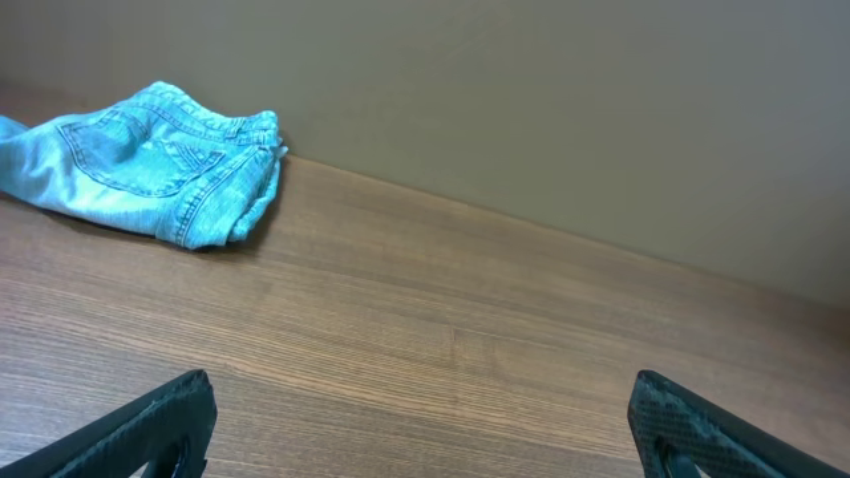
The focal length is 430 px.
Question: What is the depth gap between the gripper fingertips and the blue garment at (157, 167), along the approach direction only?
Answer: 33.6 cm

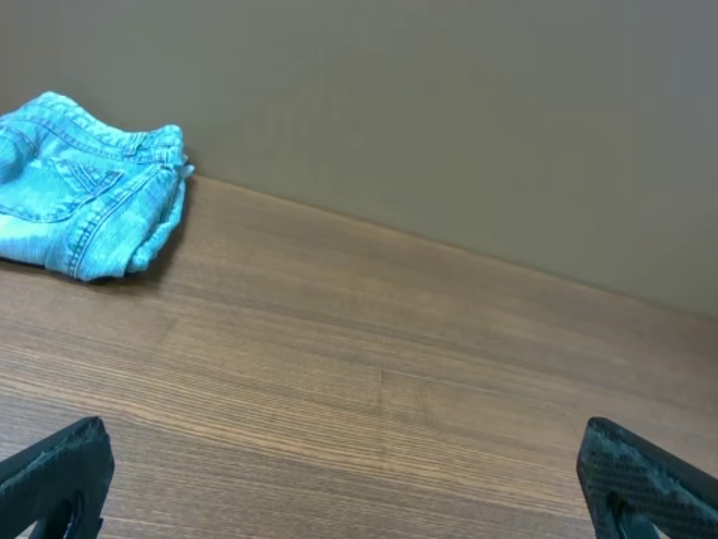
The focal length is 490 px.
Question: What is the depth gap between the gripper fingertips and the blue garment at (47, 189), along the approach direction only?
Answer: 34.1 cm

